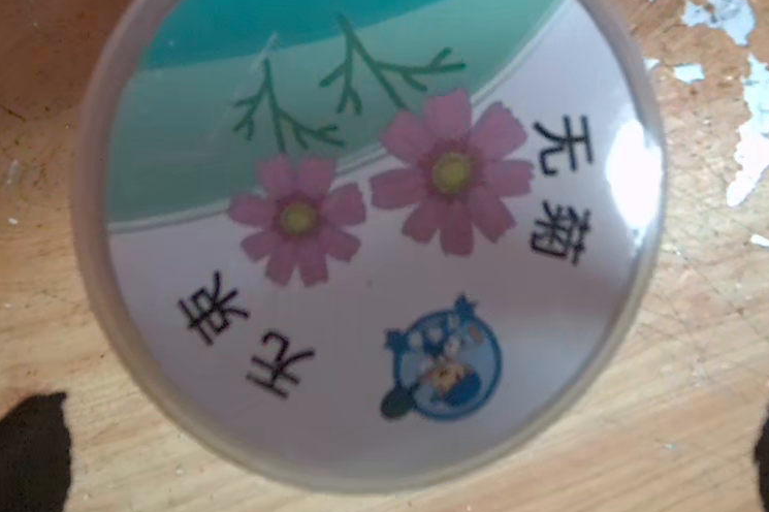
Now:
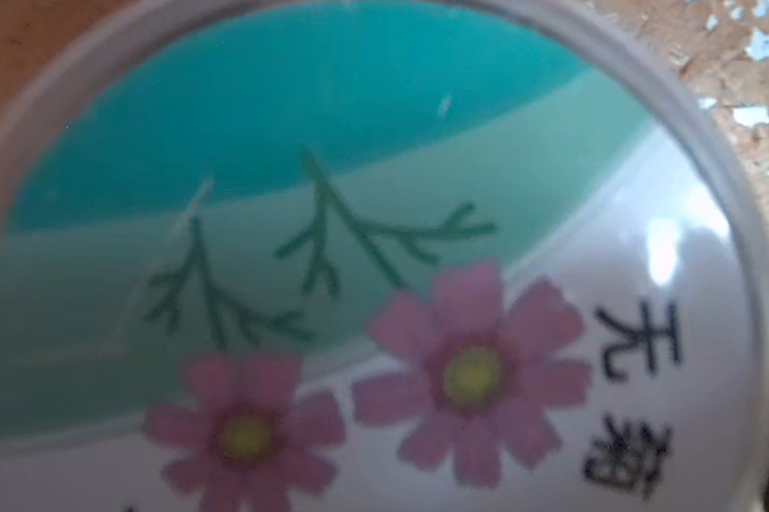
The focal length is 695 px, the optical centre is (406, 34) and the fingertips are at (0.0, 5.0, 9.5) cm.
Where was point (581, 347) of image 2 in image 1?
[525, 150]
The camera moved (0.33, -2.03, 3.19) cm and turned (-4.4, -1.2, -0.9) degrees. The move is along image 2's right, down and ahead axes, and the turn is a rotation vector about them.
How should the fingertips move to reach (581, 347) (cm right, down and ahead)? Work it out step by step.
Match in image 1: (525, 150)
Lens distortion: small
Without the rotation = (525, 150) rotated by (4.4, 1.2, 0.9) degrees = (537, 98)
Shift in y = 98 - 347 = -249 px
Pixels from centre = 98 - 34 = 64 px
Depth = (focal length × move down - pixels from centre × move ahead) / shift = (695 × (-2.03) - 64 × 3.19) / (-249) = (-1410.85 - 204.16) / (-249) = -1615.01 / (-249) = 6.5 cm
Right of the camera ≈ 1.6 cm
Down from the camera ≈ 2.7 cm
From the fingertips = (right, down, depth) - fingertips = (1.6, 2.7, 6.5) - (0.0, 5.0, 9.5) = (1.6, -2.3, -3.0) cm
Between the fingers? no
